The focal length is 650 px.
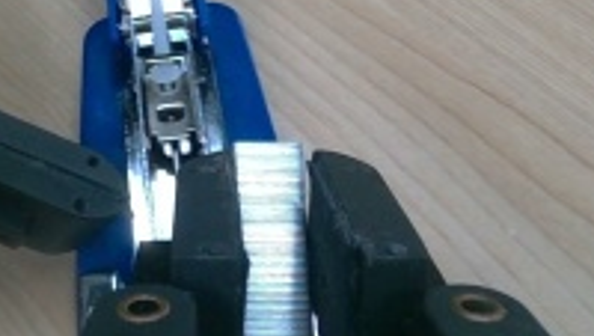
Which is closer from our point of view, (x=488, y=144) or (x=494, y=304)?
(x=494, y=304)

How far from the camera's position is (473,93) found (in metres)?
0.20

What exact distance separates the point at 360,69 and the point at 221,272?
0.446 ft

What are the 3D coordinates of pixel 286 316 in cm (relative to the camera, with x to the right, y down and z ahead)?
(-0.2, 2.1, 9.2)

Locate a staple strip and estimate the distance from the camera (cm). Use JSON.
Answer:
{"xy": [271, 245], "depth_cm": 9.4}

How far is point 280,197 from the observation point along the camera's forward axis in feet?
0.32

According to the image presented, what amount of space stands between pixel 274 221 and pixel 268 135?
79 mm

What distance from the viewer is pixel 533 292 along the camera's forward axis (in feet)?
0.55

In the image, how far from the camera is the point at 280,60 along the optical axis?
7.87 inches

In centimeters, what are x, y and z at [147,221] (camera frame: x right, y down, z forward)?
(-3.3, 1.2, 13.7)

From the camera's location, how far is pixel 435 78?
0.20m

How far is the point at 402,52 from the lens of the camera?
0.20 metres

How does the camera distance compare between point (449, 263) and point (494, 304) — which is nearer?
point (494, 304)

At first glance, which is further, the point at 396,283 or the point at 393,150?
the point at 393,150

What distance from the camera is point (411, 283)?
7.4 centimetres

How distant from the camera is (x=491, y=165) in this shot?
0.18 metres

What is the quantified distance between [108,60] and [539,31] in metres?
0.13

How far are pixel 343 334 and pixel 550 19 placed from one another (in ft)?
0.55
